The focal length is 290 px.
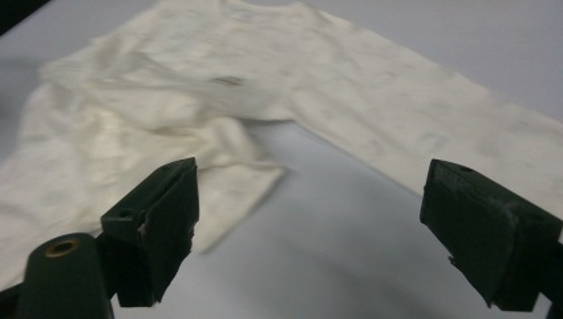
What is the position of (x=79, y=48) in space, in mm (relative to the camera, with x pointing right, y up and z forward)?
(-256, 140, 363)

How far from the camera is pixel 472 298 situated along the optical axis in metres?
0.128

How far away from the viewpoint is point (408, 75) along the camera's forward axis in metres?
0.214

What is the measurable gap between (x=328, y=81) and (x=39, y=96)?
10.21 inches

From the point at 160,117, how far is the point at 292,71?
0.380 feet

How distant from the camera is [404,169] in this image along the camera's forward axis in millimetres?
171

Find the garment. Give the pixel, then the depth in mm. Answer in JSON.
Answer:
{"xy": [201, 100], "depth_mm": 184}

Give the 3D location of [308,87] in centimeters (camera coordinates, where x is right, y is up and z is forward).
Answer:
(2.2, 5.7, 22.9)

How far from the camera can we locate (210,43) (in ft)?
0.975

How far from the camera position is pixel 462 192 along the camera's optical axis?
77 mm

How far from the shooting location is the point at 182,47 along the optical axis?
30.5 centimetres

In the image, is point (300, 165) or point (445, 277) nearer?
point (445, 277)

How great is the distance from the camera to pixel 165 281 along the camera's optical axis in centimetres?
7.3

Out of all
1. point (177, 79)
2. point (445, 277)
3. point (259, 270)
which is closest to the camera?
point (445, 277)

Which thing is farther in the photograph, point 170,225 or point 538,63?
point 538,63

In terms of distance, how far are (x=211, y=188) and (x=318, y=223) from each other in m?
0.074

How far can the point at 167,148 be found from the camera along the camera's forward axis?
0.699 feet

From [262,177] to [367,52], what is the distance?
0.140 meters
